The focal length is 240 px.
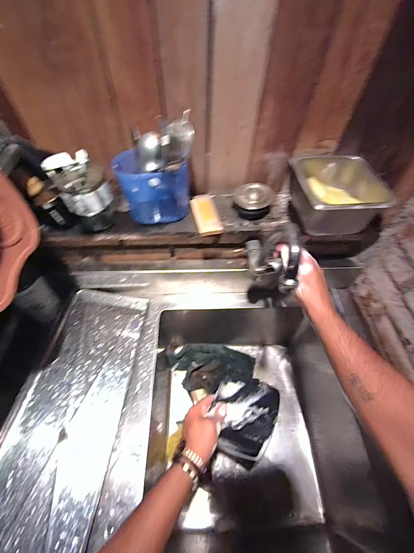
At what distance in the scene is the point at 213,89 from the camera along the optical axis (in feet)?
1.391

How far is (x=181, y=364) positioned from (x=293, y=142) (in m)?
0.732

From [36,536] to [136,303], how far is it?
446mm

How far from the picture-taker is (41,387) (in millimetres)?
511

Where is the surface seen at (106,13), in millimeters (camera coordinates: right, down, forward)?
(-144, -378, 348)

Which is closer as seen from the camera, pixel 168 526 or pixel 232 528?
pixel 168 526

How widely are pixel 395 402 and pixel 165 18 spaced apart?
0.601 m

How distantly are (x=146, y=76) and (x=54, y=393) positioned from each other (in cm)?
62.6

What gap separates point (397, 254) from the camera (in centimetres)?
53.2

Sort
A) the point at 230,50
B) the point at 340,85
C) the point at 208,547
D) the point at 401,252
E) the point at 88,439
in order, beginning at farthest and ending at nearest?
the point at 208,547, the point at 401,252, the point at 88,439, the point at 340,85, the point at 230,50

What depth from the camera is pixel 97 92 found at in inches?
16.89

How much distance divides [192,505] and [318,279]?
0.707 m

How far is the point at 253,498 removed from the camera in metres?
0.678

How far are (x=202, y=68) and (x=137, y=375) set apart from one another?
0.624 meters

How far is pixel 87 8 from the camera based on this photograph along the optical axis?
34.5 cm

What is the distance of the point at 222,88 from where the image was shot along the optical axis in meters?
0.424

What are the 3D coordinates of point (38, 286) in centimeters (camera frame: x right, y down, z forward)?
(-37.7, 2.2, 54.3)

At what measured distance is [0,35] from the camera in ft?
1.204

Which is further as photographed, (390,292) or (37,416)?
(390,292)

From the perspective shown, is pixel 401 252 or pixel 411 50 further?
pixel 401 252

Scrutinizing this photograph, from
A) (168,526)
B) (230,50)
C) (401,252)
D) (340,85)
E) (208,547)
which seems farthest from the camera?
(208,547)

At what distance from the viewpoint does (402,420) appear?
0.912 feet

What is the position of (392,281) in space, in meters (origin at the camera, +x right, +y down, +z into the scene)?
(0.425, 0.012, 0.556)
